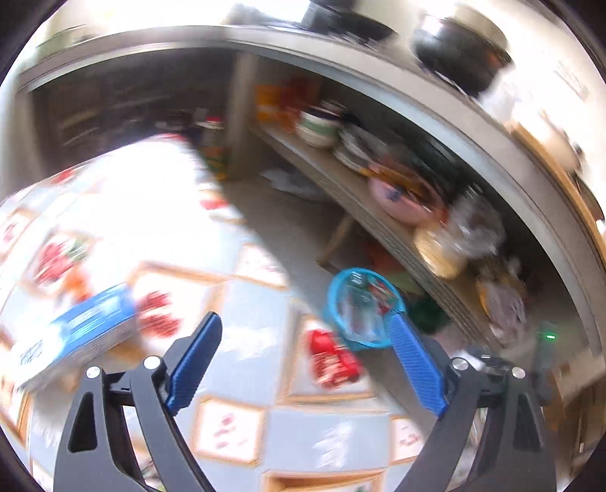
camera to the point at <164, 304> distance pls Approximately 22.8 centimeters.
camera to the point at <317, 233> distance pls Approximately 106.5 centimeters.
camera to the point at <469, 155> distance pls Approximately 35.3 centimeters.
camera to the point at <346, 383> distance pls Approximately 22.9 centimeters.
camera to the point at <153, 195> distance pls Approximately 31.8 centimeters.
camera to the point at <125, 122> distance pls Approximately 84.4 centimeters.
